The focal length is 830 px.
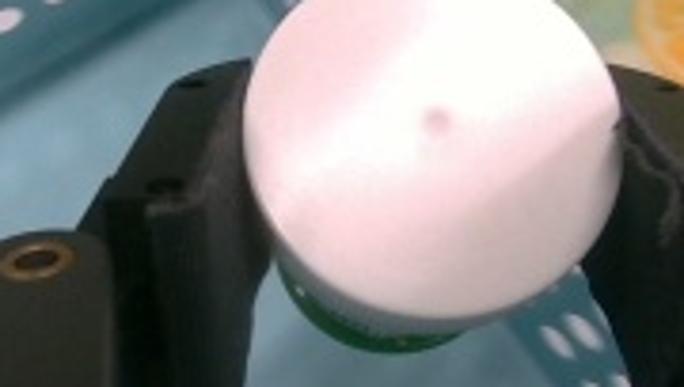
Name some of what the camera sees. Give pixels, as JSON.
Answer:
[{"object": "green band", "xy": [366, 339]}]

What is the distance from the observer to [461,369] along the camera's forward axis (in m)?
0.198

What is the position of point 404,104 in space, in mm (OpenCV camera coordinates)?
(6, -9, 81)

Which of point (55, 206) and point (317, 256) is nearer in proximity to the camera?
point (317, 256)

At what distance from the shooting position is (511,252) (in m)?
0.078

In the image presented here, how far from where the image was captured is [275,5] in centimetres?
21.4

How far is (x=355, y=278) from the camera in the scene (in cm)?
7.6

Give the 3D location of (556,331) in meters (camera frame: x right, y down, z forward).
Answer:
(0.047, 0.030, 0.177)

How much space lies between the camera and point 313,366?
0.197 m

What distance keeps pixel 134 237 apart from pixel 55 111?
14.9cm

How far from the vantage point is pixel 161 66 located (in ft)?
0.717

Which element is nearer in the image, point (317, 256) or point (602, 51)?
point (317, 256)

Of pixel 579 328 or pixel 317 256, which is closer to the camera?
pixel 317 256

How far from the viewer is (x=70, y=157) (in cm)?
20.9

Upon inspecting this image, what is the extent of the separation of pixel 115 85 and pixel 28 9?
0.028 meters

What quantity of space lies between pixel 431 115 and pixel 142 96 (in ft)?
0.488

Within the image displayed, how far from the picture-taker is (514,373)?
0.651 feet
